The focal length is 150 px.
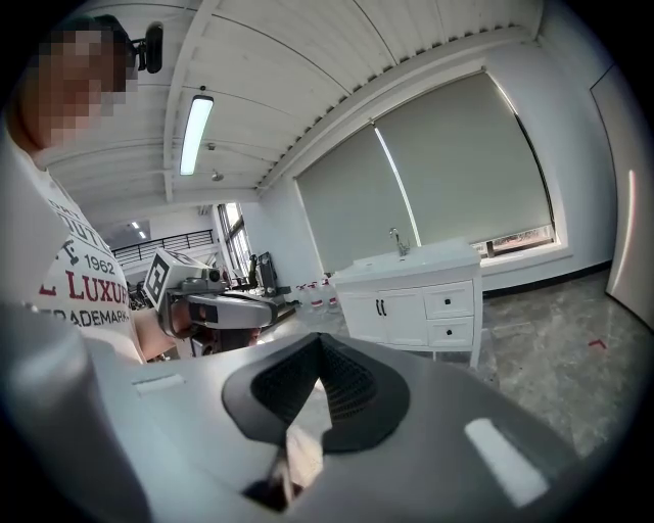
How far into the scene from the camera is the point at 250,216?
395.3 cm

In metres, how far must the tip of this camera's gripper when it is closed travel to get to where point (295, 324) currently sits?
2.628

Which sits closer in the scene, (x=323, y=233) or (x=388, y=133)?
(x=388, y=133)

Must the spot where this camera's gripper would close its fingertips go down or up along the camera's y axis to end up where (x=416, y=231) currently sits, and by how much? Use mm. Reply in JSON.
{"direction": "up", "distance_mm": 426}

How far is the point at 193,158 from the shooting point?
1346 mm

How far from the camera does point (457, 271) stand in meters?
0.713

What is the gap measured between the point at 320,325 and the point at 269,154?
302.5 cm

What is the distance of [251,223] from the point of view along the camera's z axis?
3.989 m

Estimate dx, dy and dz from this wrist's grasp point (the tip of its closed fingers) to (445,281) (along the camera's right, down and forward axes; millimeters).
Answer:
(711, 77, 662)

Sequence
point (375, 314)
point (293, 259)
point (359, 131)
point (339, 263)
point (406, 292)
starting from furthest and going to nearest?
point (293, 259)
point (339, 263)
point (359, 131)
point (375, 314)
point (406, 292)

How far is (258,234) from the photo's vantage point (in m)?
3.924

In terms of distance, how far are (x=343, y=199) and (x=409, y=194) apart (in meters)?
1.003

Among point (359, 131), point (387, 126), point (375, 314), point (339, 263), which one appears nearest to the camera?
point (375, 314)

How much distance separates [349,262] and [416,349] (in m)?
1.799

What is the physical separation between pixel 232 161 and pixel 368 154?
2.217 m

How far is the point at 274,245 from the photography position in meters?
3.568

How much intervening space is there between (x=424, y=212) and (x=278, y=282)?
11.325ft

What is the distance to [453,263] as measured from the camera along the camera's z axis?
0.696 metres

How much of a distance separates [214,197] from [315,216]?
2096mm

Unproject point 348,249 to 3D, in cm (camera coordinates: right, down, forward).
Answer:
(40.6, -15.9, 257.4)

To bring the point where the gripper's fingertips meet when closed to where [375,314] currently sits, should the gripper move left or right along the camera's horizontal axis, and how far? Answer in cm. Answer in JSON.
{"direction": "right", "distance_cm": 39.5}

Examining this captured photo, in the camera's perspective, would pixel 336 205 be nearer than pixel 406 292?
No

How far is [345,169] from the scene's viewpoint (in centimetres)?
222.4

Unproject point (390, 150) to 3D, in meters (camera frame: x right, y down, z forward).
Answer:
(0.900, -1.482, 1.761)

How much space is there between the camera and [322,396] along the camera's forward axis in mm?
1003

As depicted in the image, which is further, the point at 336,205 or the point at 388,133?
the point at 336,205

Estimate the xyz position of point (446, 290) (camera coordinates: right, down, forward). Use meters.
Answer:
(0.721, 0.187, 0.774)
